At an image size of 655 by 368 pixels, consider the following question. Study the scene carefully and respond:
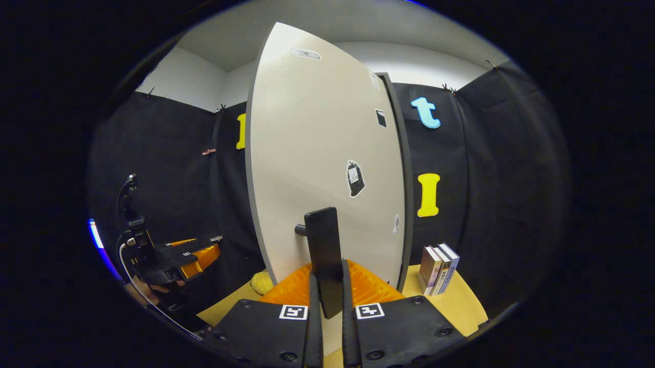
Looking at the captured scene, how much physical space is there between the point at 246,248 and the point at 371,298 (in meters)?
1.109

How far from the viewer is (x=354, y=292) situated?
0.277ft

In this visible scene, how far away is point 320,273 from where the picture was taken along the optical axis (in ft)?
0.374

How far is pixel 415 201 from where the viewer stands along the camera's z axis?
928 millimetres

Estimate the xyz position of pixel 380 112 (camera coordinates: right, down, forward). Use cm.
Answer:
(11.0, -18.0, 30.0)

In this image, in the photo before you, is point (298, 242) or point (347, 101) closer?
point (298, 242)

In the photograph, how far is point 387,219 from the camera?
28.4cm

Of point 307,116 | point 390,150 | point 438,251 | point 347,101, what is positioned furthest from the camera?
point 438,251

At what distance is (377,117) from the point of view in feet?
0.933

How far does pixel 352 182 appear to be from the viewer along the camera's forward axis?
210 millimetres

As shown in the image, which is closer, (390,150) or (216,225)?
(390,150)

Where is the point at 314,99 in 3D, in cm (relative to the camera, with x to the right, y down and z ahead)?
(-1.6, -12.0, 17.0)

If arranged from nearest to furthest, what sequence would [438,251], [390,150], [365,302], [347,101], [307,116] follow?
[365,302]
[307,116]
[347,101]
[390,150]
[438,251]

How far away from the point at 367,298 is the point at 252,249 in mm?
1088

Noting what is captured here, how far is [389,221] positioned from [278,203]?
22.9 centimetres

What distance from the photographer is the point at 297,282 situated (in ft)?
0.333

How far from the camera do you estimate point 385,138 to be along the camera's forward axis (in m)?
0.298

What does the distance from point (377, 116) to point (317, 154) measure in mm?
202

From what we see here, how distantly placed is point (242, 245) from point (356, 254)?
1019 mm

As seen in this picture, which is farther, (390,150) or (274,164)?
(390,150)

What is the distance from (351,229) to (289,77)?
22.0 cm

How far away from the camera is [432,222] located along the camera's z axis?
0.912 metres

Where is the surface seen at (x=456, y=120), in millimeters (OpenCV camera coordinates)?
(921, -551, 822)
